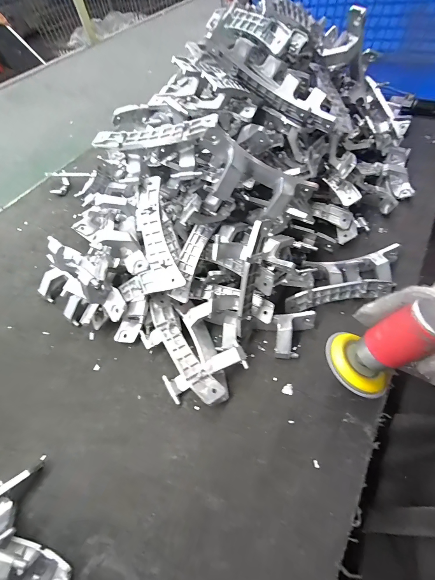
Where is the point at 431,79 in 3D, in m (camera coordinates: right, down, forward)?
(0.683, -0.672, 0.817)

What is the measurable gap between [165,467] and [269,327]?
8.37 inches

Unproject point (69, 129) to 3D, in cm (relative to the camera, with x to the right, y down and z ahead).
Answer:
(-48.4, -52.5, 83.7)

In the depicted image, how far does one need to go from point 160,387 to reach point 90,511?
14.0 cm

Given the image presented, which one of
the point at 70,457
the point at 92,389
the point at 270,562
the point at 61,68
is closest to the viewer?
the point at 270,562

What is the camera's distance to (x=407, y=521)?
0.907 ft

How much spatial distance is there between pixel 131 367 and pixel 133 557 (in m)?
0.191

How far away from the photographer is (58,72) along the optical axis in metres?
1.300

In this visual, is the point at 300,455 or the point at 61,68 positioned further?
the point at 61,68

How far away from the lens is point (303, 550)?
0.245 metres

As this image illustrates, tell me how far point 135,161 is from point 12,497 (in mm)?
409

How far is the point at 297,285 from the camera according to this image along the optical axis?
362 millimetres

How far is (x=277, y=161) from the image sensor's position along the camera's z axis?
1.297 feet

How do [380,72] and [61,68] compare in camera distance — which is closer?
[380,72]

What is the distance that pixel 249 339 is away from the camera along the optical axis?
364 mm

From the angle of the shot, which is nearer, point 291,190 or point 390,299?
point 390,299

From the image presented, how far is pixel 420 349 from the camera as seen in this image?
0.214 m

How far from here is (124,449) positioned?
0.996 ft

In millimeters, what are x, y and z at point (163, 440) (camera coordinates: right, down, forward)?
(-65, 180, 307)

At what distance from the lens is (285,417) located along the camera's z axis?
12.12 inches

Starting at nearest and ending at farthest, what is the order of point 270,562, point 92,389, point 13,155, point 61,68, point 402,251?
point 270,562 → point 92,389 → point 402,251 → point 13,155 → point 61,68

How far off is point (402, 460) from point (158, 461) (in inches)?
12.44

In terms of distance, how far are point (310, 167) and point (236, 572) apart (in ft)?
1.518
